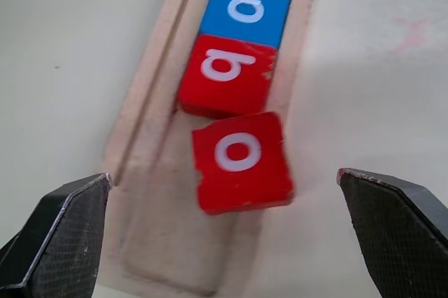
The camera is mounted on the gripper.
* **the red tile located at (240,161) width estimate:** 2.9cm
